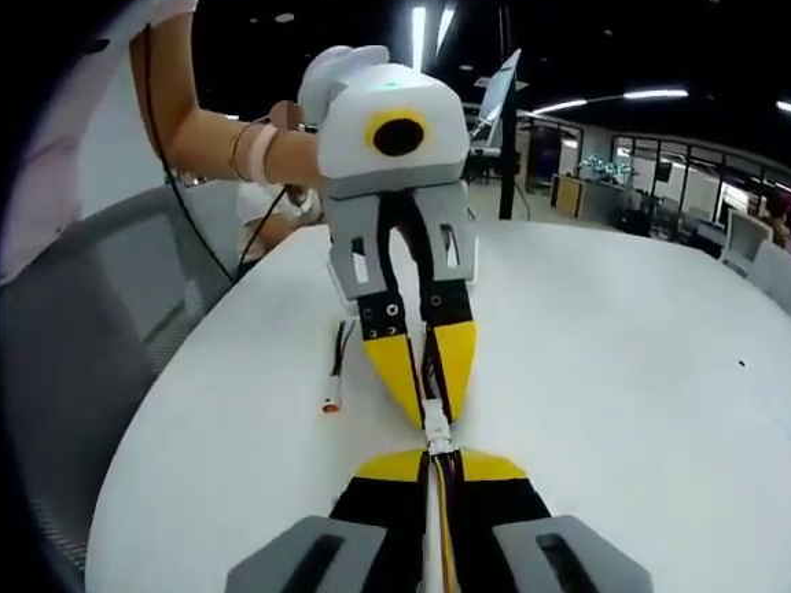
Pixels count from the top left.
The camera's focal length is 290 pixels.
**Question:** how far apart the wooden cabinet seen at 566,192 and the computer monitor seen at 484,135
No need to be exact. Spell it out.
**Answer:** Four hundred sixty-eight centimetres

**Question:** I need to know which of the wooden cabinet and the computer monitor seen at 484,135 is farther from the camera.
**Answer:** The wooden cabinet

